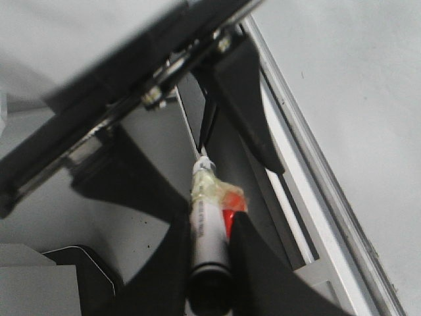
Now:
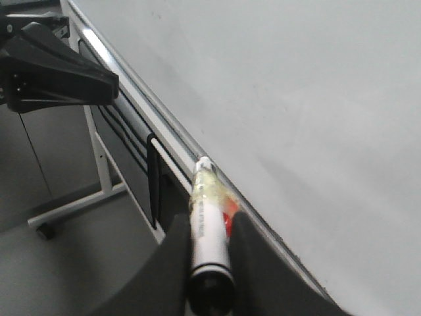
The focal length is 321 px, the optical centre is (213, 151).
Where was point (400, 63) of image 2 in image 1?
out of view
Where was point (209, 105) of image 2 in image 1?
[331, 40]
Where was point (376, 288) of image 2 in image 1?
out of view
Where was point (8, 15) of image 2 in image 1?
out of view
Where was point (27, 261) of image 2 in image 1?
hidden
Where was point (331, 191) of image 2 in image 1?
out of view
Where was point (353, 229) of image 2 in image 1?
out of view
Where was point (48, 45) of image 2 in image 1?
out of view
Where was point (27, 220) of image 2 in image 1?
hidden
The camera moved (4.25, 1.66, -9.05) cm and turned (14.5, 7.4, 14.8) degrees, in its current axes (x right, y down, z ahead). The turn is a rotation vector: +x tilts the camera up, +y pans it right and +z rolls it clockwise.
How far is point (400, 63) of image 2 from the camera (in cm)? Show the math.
Match in image 1: out of view, so can't triangulate
Depth by eye ≈ 16.7 cm
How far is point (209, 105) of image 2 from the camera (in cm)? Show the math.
Match in image 1: (331, 40)
Lens distortion: small
Without the rotation = (331, 40) rotated by (-14.5, -7.4, -14.8) degrees = (262, 108)
Shift in x = 262 - 209 = 53 px
Pixels from centre = 262 - 213 = 49 px
Depth = (focal length · move right - pixels from centre · move ahead) / shift = (321 · 4.25 - 49 · (-9.05)) / 53 = (1364.25 - (-443.45)) / 53 = 1807.7 / 53 = 34.1 cm
